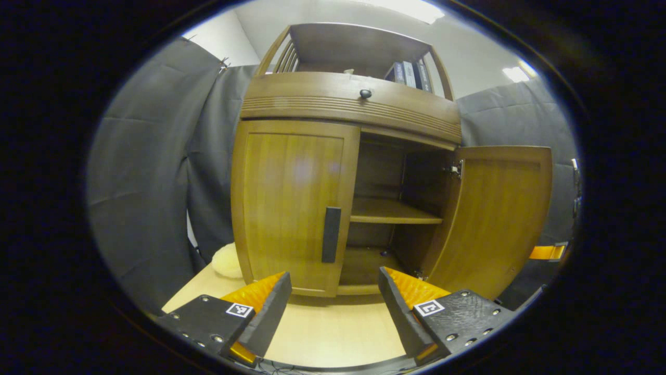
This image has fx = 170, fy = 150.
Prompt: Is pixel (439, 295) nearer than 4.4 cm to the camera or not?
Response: no

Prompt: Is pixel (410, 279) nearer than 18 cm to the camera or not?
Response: yes

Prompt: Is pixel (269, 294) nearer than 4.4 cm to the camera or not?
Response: no

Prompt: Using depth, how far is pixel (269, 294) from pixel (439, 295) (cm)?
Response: Around 11.6 cm.

